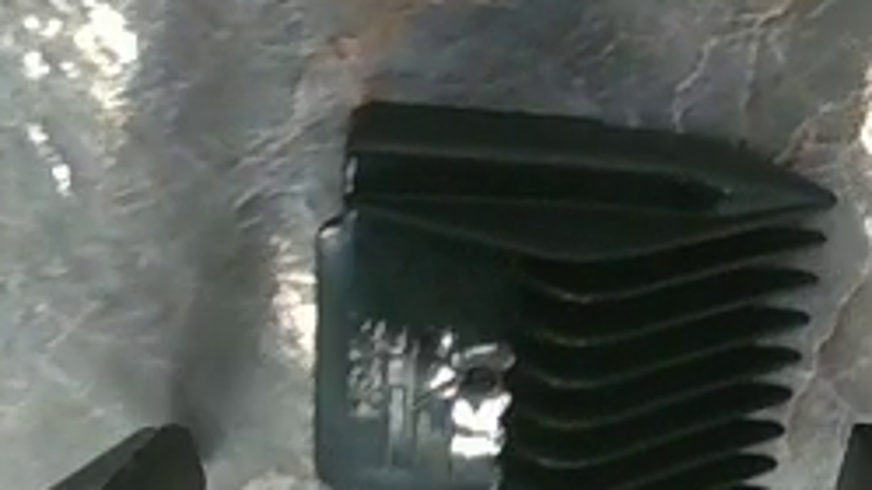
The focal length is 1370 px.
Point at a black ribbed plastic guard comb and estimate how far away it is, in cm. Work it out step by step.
Pixel: (555, 320)
Endpoints: (319, 293), (789, 390)
Apparent span = √((789 − 319)² + (390 − 293)²) = 480 px
True span ≈ 5.2 cm
Depth = focal length × true span ÷ apparent span = 1370 × 5.2 ÷ 480 = 14.8 cm
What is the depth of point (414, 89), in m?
0.13
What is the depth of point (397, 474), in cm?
15.0
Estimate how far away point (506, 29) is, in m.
0.13
